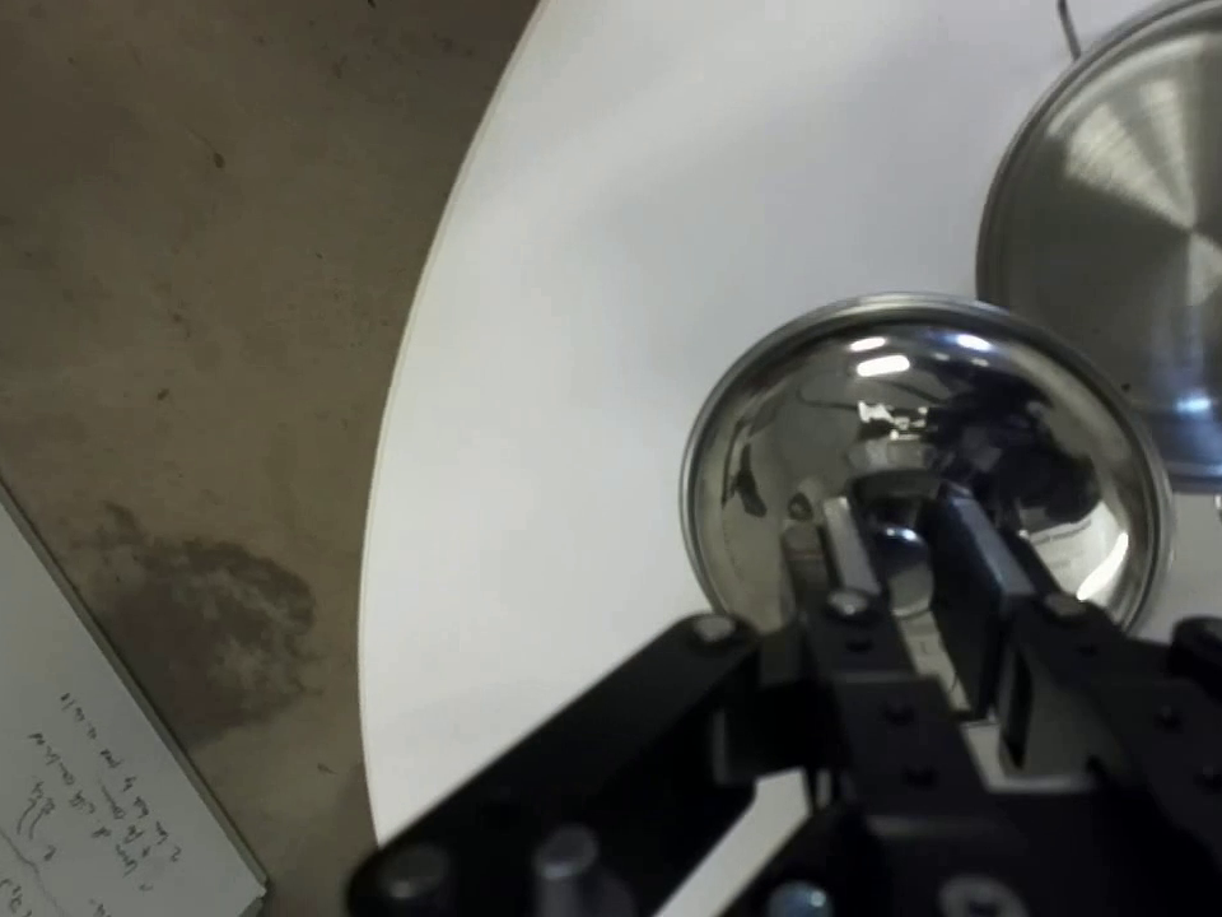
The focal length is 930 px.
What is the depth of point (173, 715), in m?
1.518
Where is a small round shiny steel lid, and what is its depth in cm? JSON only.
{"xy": [908, 380], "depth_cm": 18.3}
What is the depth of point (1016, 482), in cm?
18.3
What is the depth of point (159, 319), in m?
1.229
